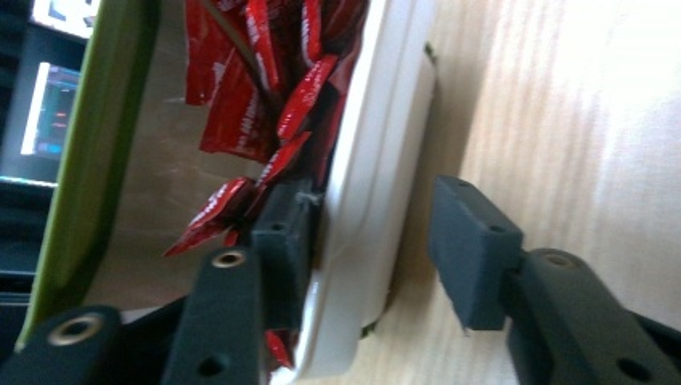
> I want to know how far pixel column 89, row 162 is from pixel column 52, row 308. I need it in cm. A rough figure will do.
5
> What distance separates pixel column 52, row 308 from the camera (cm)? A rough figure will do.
11
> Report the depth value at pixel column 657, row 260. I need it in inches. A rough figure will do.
3
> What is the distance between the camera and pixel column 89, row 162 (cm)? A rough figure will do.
11
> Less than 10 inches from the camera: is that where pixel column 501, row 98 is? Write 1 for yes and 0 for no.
1
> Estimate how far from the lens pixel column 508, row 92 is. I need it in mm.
128
